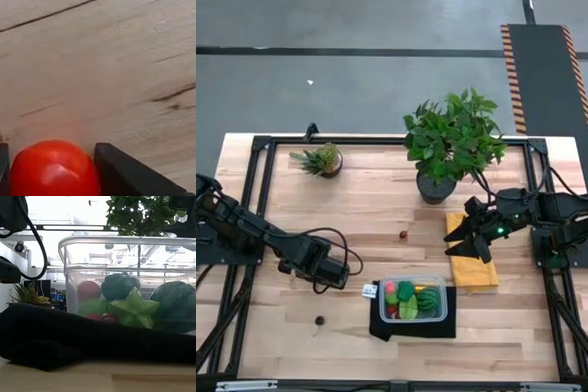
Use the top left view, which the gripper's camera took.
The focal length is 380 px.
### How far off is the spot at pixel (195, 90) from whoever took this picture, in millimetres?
114 mm

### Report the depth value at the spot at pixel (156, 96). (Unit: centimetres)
11.2 cm

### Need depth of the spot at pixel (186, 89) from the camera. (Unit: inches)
4.5 in

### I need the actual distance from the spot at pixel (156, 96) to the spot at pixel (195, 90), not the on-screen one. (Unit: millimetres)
11 mm

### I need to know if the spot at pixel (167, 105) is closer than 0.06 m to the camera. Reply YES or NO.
NO

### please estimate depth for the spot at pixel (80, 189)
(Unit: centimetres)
9.7 cm

